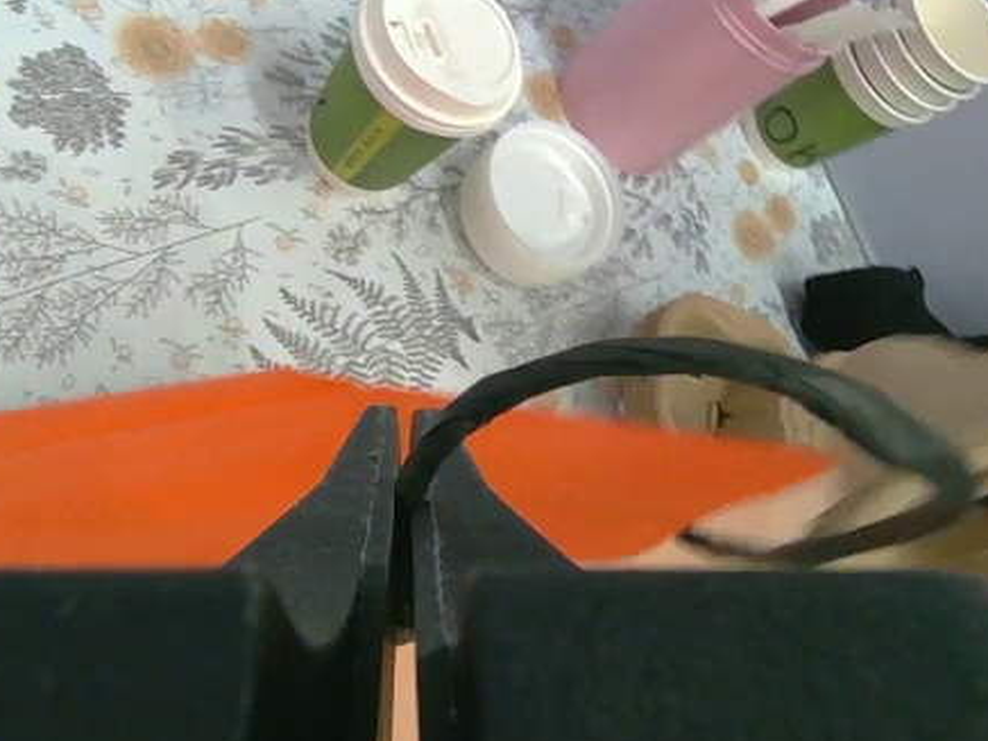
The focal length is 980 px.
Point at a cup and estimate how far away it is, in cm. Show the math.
Position in the image: (542, 198)
Endpoints: (485, 152), (597, 264)
Size in pixels = sqrt((597 - 485)^2 + (264 - 152)^2) = 158 px
True size ≈ 9.2 cm
Distance from the camera = focal length * true size / size in pixels = 980 * 9.2 / 158 = 57.1 cm
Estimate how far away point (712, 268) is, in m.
0.670
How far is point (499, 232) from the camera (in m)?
0.542
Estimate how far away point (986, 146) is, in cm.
73.6
